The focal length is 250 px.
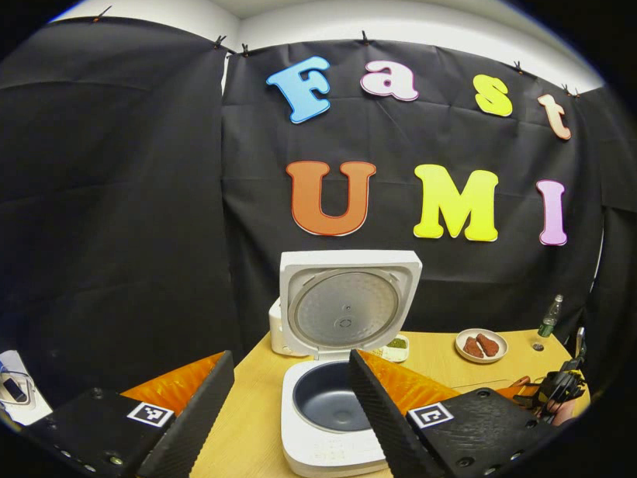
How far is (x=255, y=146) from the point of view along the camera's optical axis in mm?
873

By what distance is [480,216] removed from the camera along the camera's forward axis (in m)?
0.764

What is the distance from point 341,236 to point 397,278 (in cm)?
51.5

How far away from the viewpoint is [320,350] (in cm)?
43.8

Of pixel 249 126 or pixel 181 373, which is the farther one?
pixel 249 126

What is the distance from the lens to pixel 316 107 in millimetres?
827

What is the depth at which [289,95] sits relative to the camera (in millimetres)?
831

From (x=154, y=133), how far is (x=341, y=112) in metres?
0.656

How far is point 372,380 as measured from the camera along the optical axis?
10.3 centimetres

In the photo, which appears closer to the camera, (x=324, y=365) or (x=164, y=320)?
(x=324, y=365)

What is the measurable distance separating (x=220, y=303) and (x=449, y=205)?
95.3cm

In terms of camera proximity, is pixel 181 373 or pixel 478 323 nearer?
pixel 181 373

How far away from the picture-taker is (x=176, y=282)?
70.0cm

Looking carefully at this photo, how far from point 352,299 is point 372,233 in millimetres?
506

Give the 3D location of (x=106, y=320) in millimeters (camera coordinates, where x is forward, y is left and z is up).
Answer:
(465, 589, -253)

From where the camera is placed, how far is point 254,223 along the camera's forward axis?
91.3 centimetres

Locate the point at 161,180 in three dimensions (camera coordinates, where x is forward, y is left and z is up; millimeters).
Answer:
(633, 478, 212)
